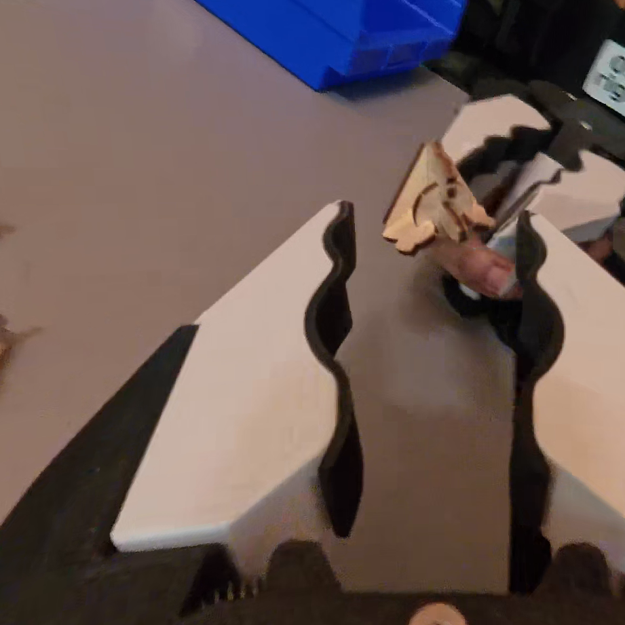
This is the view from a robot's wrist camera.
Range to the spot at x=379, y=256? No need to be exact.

Roughly 0.31m.

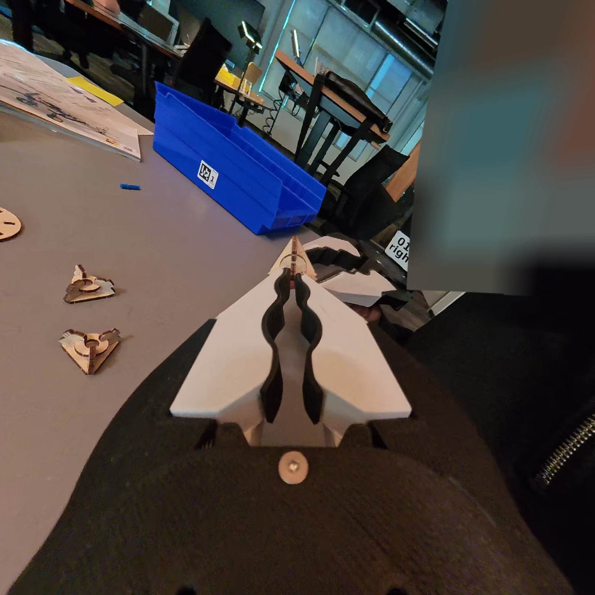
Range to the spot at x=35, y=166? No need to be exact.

Roughly 0.27m.

